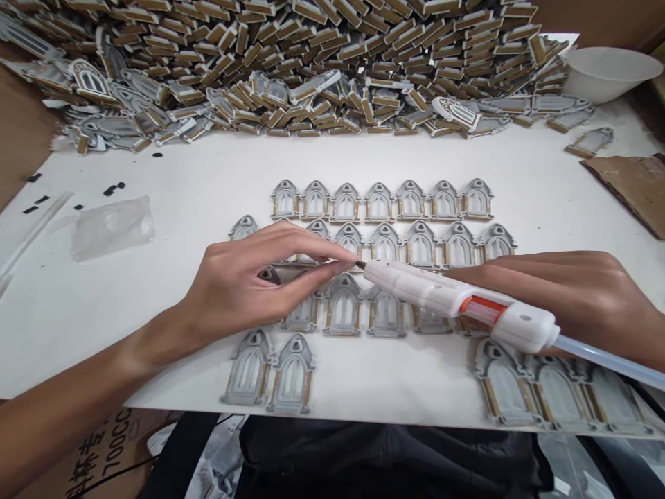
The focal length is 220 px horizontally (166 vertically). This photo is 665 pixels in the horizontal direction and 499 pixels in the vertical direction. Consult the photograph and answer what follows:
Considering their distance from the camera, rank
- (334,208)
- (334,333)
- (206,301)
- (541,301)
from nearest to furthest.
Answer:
(541,301) → (206,301) → (334,333) → (334,208)

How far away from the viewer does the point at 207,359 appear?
215mm

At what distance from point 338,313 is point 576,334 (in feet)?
0.547

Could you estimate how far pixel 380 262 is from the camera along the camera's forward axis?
16.3cm

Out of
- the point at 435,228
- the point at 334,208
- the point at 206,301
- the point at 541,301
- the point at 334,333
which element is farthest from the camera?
the point at 334,208

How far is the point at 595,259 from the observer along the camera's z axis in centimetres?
12.2

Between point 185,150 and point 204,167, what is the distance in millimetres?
61

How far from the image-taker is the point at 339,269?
17.6 centimetres

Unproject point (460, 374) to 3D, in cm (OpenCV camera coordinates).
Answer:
(11.1, 14.3, 18.1)

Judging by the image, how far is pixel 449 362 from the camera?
0.609 ft

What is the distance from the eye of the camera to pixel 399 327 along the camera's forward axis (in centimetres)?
19.6

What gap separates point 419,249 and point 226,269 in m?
0.185

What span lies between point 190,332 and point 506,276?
214 mm

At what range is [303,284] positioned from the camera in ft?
0.551

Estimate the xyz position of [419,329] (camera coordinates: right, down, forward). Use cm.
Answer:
(7.9, 9.6, 19.3)

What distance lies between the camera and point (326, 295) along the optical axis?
21.7 centimetres

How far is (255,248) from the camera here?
0.139 m

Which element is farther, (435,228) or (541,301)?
(435,228)

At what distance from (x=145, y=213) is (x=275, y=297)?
259mm

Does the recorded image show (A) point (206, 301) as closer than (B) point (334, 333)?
Yes

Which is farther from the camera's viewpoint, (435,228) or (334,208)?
(334,208)

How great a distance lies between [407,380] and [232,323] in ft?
0.524

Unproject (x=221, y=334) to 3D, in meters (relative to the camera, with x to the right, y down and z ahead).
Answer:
(-0.081, 0.083, 0.168)
